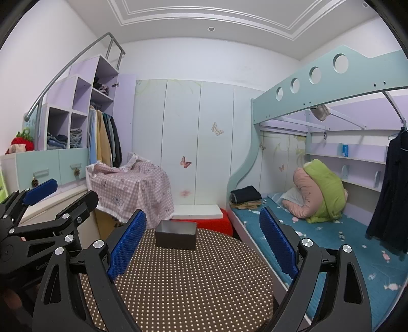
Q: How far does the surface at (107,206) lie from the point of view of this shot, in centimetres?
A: It's roughly 99.4 centimetres from the lens.
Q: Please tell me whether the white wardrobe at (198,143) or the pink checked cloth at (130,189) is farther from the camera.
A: It would be the white wardrobe.
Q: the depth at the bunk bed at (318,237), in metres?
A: The camera is 0.901 metres from the bunk bed at (318,237).
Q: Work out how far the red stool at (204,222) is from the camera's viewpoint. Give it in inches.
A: 59.4 inches or so.
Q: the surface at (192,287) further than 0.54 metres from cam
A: no
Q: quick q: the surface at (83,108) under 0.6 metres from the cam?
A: no
